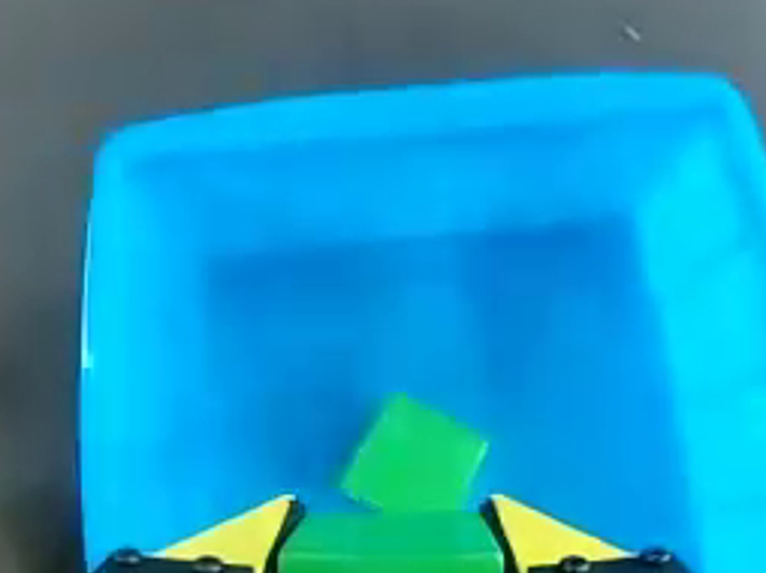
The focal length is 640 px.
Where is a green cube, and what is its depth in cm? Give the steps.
Position in the image: (417, 459)
Edges: (366, 439), (468, 490)
Size in the image = sqrt((468 - 366)^2 + (490 - 439)^2) = 114 px
Actual size: about 2.9 cm
Distance = focal length * actual size / size in the image = 640 * 2.9 / 114 = 16.3 cm
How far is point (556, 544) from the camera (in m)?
0.10
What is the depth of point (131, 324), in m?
0.14
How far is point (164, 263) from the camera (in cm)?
17.0
